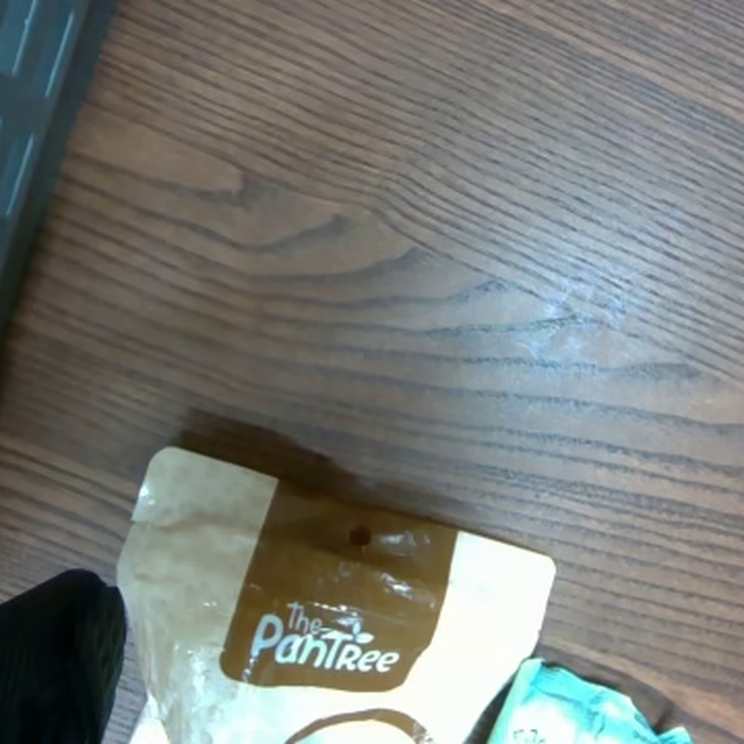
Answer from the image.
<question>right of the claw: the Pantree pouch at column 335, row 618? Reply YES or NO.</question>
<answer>NO</answer>
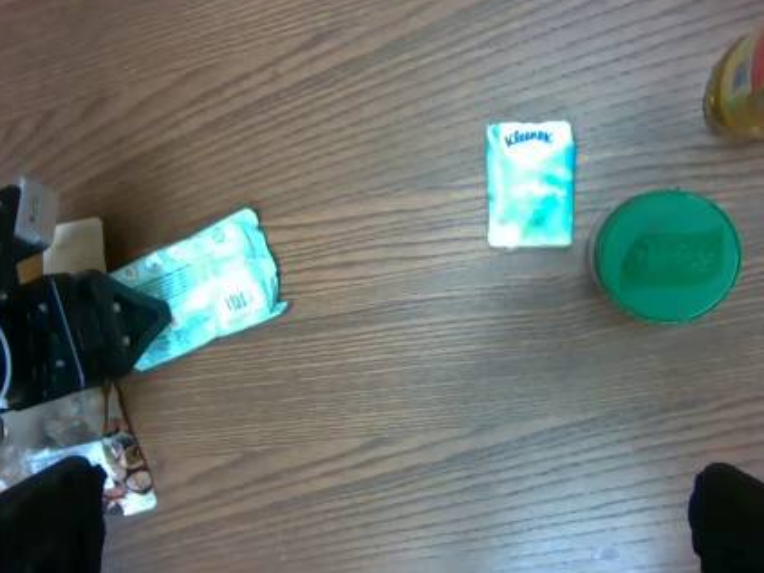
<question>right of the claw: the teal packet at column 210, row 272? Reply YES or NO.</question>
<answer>NO</answer>
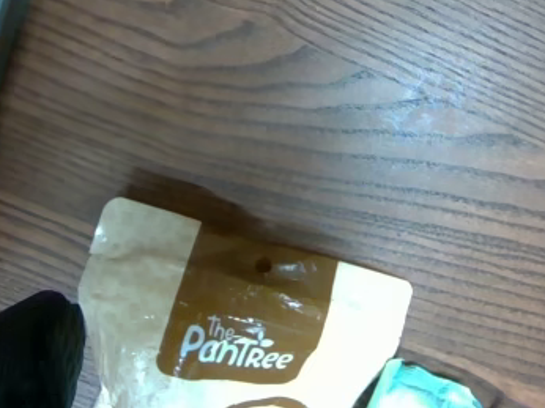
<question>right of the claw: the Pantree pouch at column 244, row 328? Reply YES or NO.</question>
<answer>NO</answer>
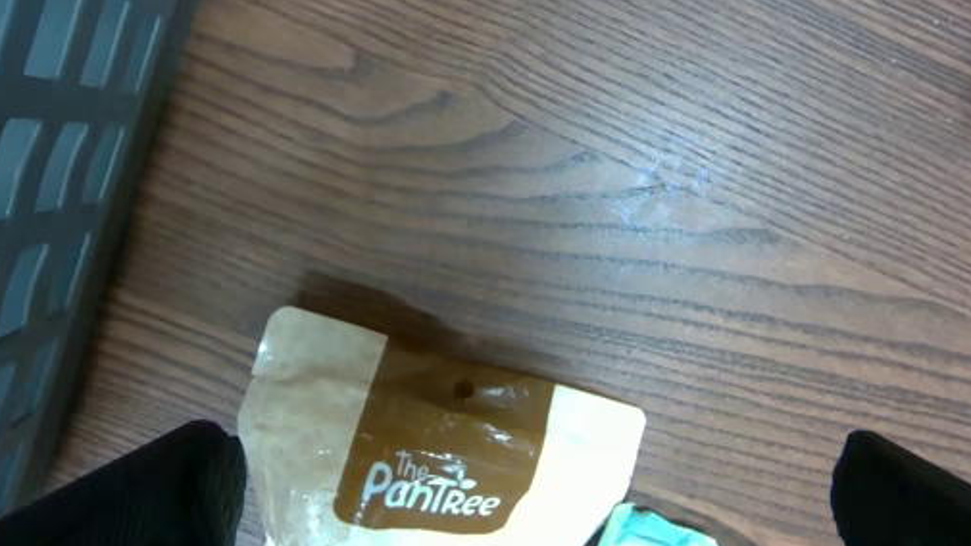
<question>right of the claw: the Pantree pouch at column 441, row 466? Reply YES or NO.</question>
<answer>NO</answer>
